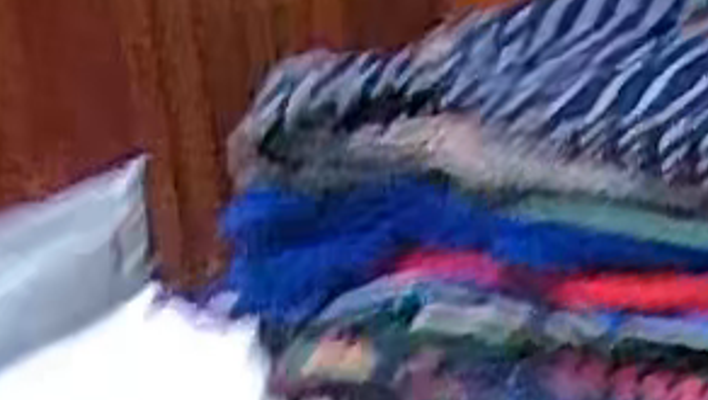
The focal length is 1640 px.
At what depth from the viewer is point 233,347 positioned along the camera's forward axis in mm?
1054

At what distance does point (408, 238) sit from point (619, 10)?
0.748ft

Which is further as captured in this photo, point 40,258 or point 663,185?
point 40,258

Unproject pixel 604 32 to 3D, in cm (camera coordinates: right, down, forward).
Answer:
(14.4, -9.6, 94.4)

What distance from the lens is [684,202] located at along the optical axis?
0.75m

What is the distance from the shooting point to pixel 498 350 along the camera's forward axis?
32.20 inches

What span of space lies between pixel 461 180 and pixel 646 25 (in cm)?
20.0

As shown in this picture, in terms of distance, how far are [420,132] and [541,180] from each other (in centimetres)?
7.2

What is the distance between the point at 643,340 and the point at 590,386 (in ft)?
0.12

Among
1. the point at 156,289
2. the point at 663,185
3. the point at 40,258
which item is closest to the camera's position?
the point at 663,185

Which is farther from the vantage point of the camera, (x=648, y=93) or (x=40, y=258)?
(x=40, y=258)

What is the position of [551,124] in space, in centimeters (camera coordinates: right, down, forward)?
(9.7, -3.7, 80.6)

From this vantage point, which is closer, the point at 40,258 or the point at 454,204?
the point at 454,204

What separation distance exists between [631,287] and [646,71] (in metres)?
0.14

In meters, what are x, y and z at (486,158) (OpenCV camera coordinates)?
(0.066, -0.021, 0.817)

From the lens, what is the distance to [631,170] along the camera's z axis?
75.9 centimetres

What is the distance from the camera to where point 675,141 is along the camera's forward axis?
2.500ft

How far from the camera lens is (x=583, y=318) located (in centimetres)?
79.3

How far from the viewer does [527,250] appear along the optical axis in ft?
2.62

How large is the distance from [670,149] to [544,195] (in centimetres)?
6.5

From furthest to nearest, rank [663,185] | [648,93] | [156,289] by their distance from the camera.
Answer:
[156,289] > [648,93] > [663,185]

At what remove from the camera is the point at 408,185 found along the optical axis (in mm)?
821

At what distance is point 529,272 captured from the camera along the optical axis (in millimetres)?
798
